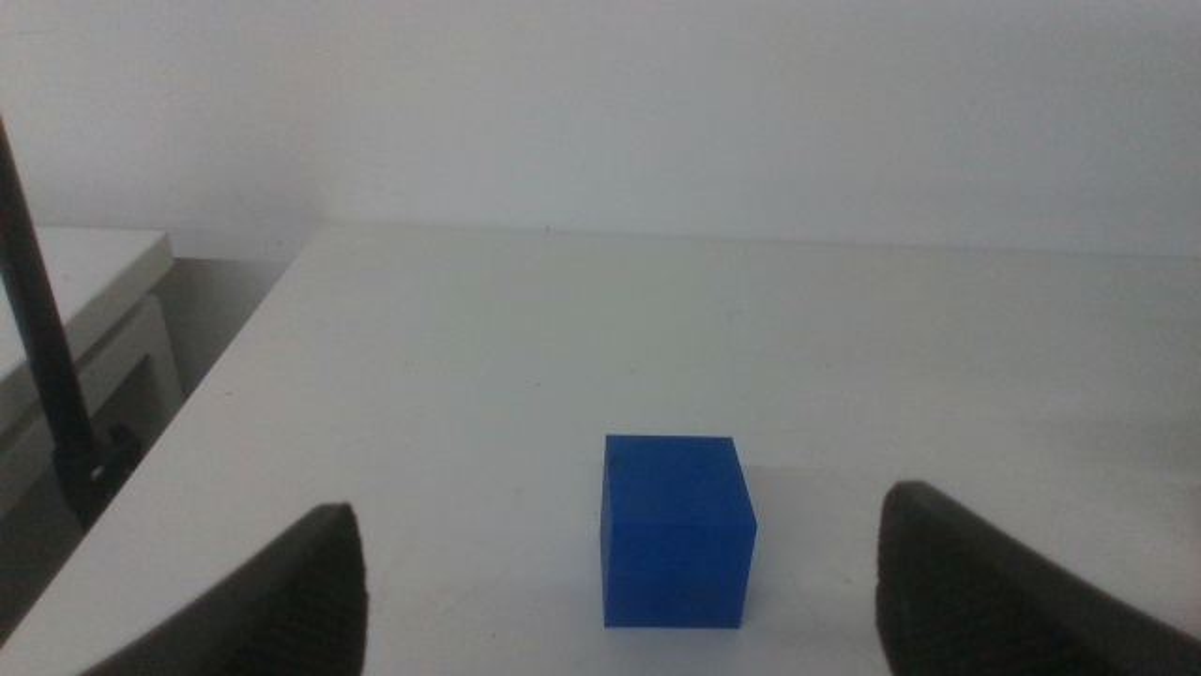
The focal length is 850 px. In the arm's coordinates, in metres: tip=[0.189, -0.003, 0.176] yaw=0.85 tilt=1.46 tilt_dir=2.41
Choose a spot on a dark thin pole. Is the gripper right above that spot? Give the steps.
Dark thin pole: pixel (27, 280)
Spot straight below the gripper: below the picture
Error right in the picture: about -0.278 m
Error up in the picture: about 0.296 m
Picture right, in the arm's axes = (cos(yaw), sin(yaw)) = (cos(0.85), sin(0.85)) = (0.660, 0.751)
Picture up, in the arm's axes = (-sin(yaw), cos(yaw)) = (-0.751, 0.660)
Move = error right * picture right + error up * picture up = -0.278 * (0.660, 0.751) + 0.296 * (-0.751, 0.660) = (-0.406, -0.013) m
Goal = tip + move = (0.189, -0.003) + (-0.406, -0.013) = (-0.217, -0.016) m
Length of the move = sqrt((-0.406)^2 + (-0.013)^2) = 0.406 m
Lined up (within 0.02 m)? 0.406 >= 0.02, so no
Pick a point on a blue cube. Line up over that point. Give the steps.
Blue cube: pixel (678, 515)
Spot straight below the gripper: below the picture
Error right in the picture: about 0.027 m
Error up in the picture: about 0.136 m
Picture right, in the arm's axes = (cos(yaw), sin(yaw)) = (cos(0.85), sin(0.85)) = (0.660, 0.751)
Picture up, in the arm's axes = (-sin(yaw), cos(yaw)) = (-0.751, 0.660)
Move = error right * picture right + error up * picture up = 0.027 * (0.660, 0.751) + 0.136 * (-0.751, 0.660) = (-0.084, 0.110) m
Goal = tip + move = (0.189, -0.003) + (-0.084, 0.110) = (0.105, 0.107) m
Length of the move = sqrt((-0.084)^2 + 0.110^2) = 0.138 m
Lined up before moving (within 0.02 m)? 0.138 >= 0.02, so no
